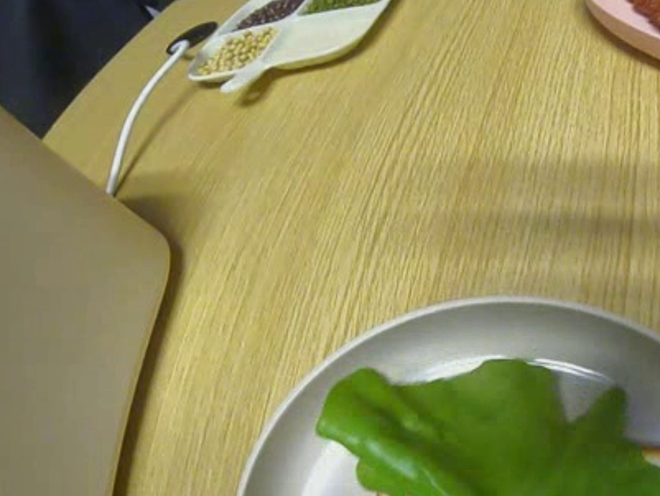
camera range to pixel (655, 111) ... 0.26 meters.
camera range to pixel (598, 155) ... 0.25 meters.
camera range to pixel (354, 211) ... 0.29 meters.
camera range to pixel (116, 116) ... 0.50 meters.
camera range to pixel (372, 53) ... 0.39 meters.
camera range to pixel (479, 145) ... 0.29 meters.
